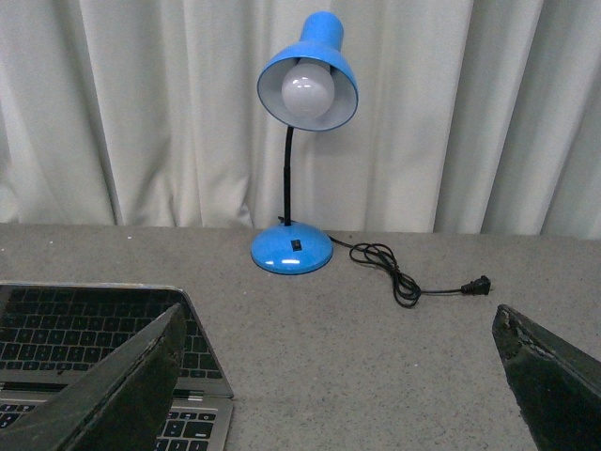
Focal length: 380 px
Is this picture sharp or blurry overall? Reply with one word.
Sharp
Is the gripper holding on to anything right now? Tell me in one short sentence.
No, the gripper's jaws are open and empty.
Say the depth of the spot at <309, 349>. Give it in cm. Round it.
46 centimetres
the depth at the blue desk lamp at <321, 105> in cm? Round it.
43 centimetres
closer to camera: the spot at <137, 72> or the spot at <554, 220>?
the spot at <137, 72>
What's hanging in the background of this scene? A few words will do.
Pale, whitish curtains
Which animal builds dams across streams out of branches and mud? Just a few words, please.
The beaver
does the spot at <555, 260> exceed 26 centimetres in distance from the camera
yes
